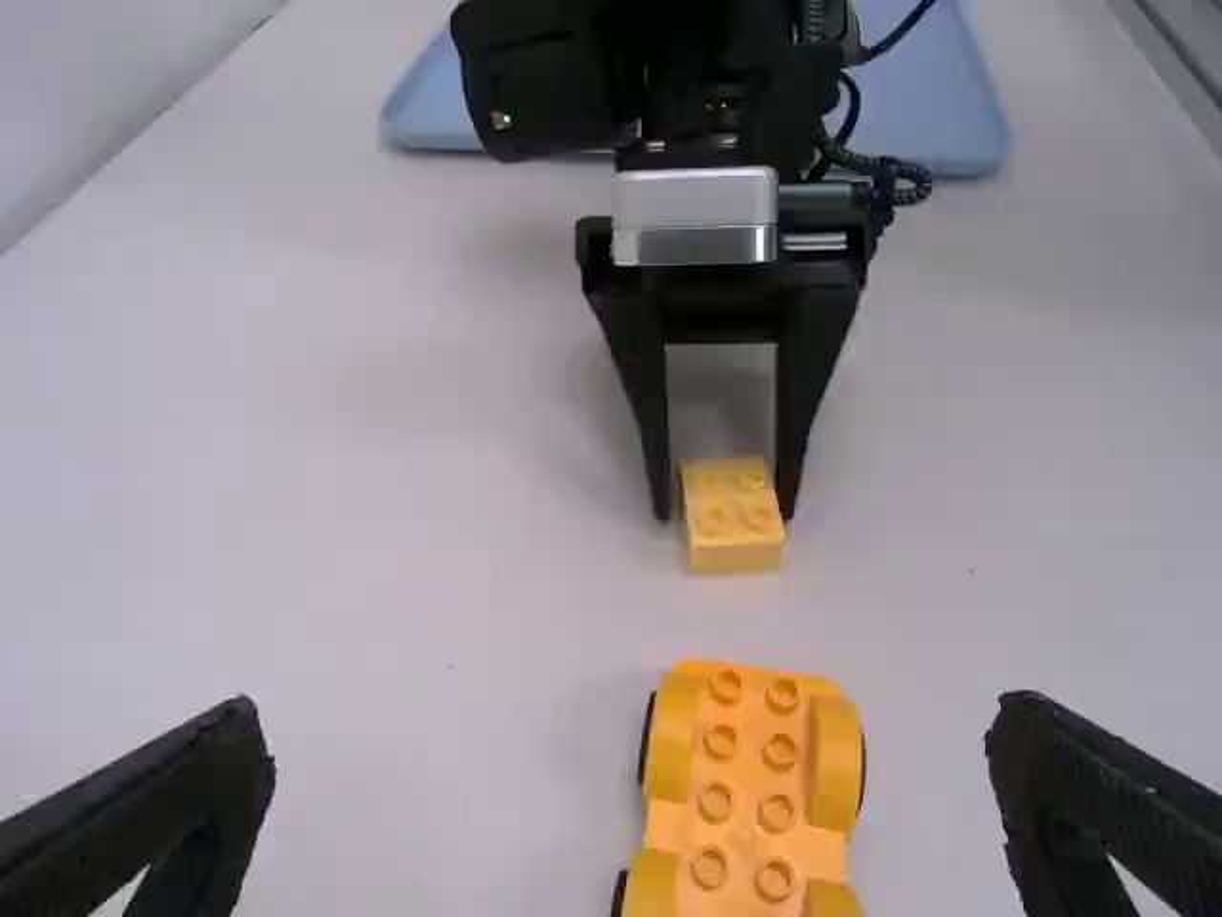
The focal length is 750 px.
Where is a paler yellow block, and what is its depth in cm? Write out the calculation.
Pixel: (736, 526)
Opposite edges: (729, 462), (740, 572)
Span in the image = sqrt((740 - 729)^2 + (572 - 462)^2) = 111 px
True span: about 4.0 cm
Depth = focal length * true span / span in the image = 750 * 4.0 / 111 = 27.0 cm
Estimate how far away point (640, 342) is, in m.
0.24
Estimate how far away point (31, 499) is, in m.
0.29
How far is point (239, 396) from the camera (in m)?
0.33
